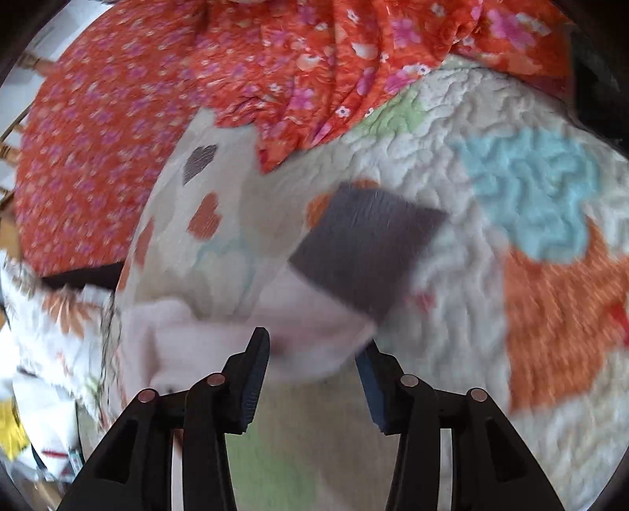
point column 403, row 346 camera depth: 4.4 inches
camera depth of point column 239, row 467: 5.5 inches
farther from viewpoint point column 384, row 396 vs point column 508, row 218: point column 508, row 218
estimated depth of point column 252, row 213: 7.9 inches
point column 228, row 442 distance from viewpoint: 6.1 inches
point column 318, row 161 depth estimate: 7.0 inches
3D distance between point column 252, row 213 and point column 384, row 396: 6.9 inches
